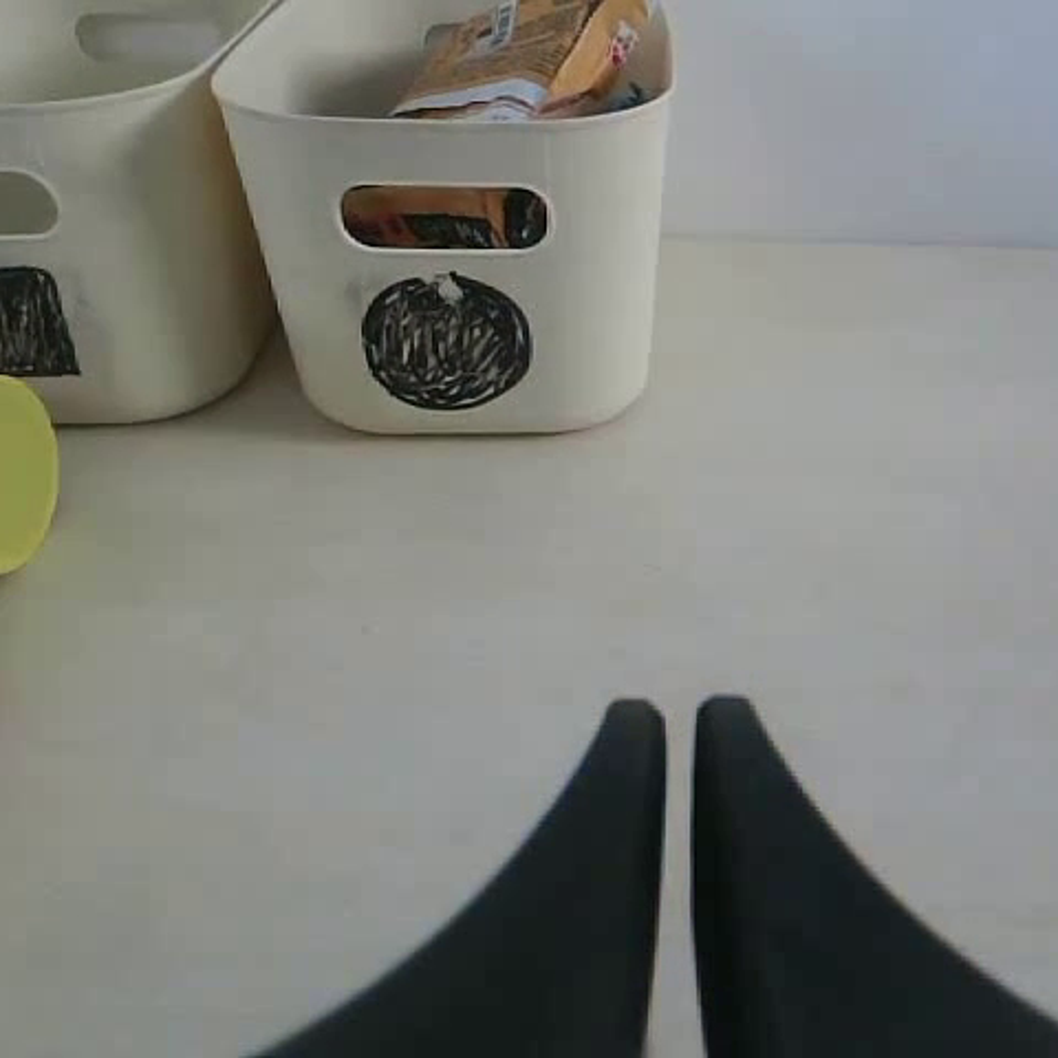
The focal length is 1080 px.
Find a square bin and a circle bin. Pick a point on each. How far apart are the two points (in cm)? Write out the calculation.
Square bin: at (124, 265), depth ≈ 43.5 cm
Circle bin: at (609, 265), depth ≈ 43.8 cm
Offset in the image plane ≈ 19.2 cm
Depth offset = 43.8 - 43.5 = 0.3 cm
Distance = sqrt(offset in the image plane^2 + depth offset^2) = sqrt(19.2^2 + 0.3^2) = 19.2 cm
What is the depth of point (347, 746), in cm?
34.3
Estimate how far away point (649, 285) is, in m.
0.473
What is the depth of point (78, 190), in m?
0.407
